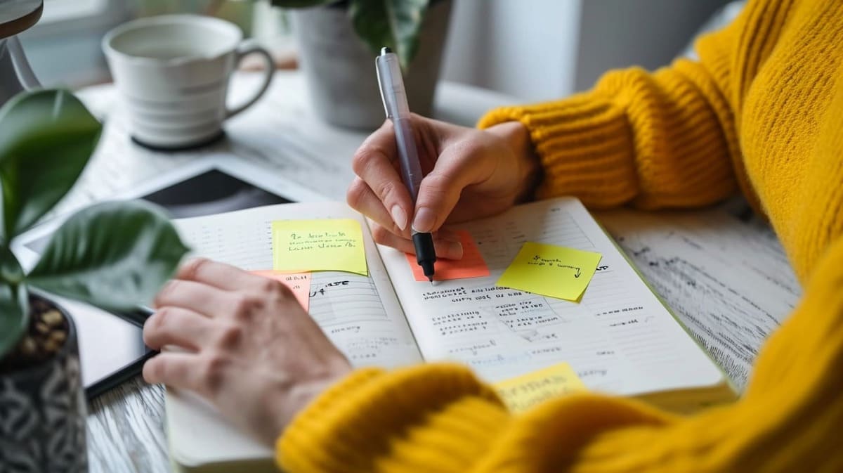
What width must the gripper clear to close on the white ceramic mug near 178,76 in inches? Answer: roughly 4.5 in
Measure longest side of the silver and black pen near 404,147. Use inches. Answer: About 5.5 in.
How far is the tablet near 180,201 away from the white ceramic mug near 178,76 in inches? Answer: Around 3.9 in.
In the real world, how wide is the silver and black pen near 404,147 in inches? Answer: Roughly 0.4 in.
